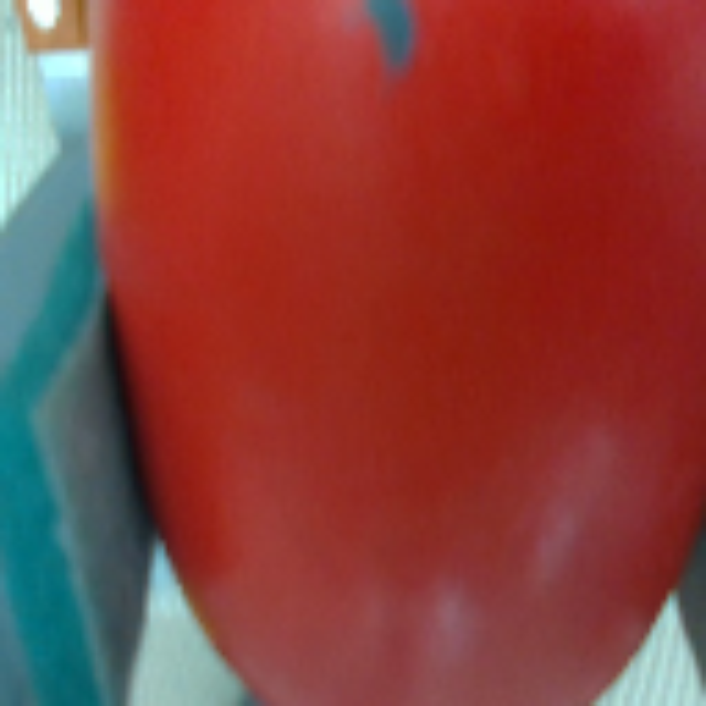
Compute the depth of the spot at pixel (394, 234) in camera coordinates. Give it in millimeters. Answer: Roughly 44mm from the viewpoint.
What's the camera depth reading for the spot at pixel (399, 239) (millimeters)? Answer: It's roughly 44mm from the lens.
